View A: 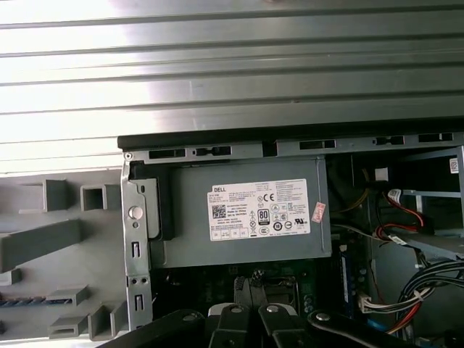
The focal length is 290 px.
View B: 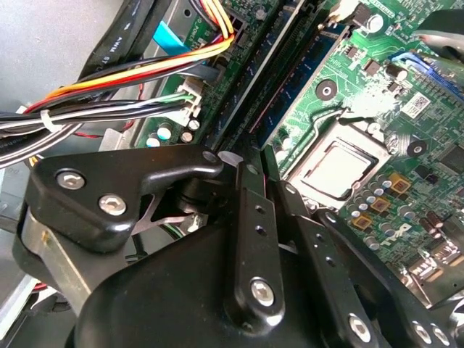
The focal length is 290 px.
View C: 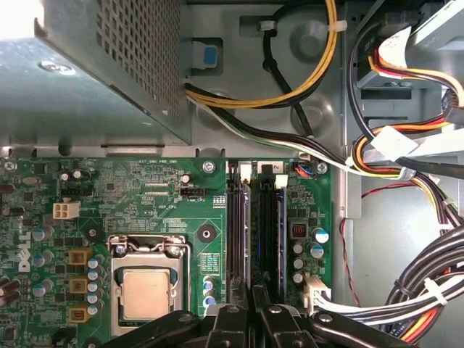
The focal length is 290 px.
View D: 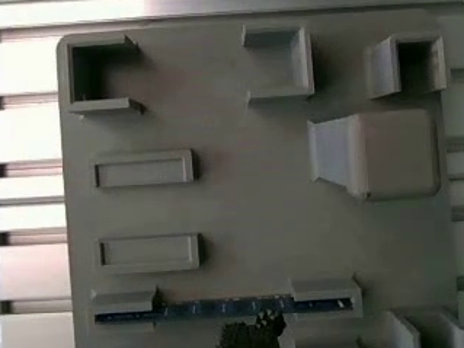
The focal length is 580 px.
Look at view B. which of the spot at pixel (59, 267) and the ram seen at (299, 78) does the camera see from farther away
The ram seen at (299, 78), it's more distant.
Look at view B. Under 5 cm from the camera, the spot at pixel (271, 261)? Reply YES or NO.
NO
